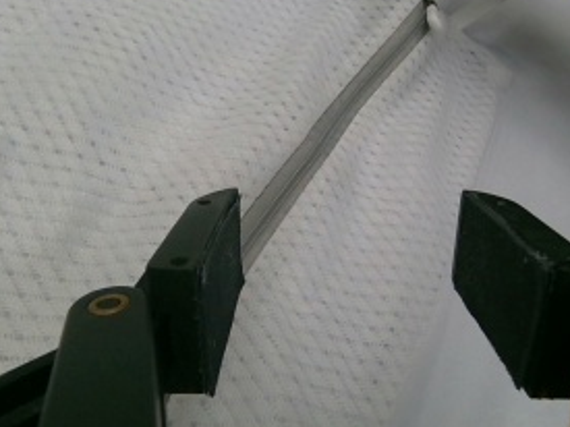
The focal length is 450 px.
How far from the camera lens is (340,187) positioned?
18.9 cm

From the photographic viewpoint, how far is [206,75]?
0.622 ft

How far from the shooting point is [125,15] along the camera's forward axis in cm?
18.8

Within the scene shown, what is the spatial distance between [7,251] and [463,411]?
0.537 feet

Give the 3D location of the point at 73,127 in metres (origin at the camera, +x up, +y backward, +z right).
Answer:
(0.030, -0.158, -0.073)

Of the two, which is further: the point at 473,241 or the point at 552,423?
the point at 552,423

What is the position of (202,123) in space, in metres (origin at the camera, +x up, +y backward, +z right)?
(0.035, -0.178, -0.032)

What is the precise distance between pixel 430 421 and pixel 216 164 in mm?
122

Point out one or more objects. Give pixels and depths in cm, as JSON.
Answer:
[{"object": "zipper tape", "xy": [322, 146], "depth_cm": 19.4}]

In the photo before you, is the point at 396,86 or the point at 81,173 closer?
the point at 81,173

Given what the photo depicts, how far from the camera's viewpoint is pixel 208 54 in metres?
0.195

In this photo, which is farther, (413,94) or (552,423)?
(413,94)

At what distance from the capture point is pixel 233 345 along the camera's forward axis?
0.147 metres

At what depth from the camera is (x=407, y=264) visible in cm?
18.3

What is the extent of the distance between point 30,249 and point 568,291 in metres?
0.140

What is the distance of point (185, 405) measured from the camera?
13.5cm

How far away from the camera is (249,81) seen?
19.6cm

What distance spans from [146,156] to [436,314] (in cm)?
12.7
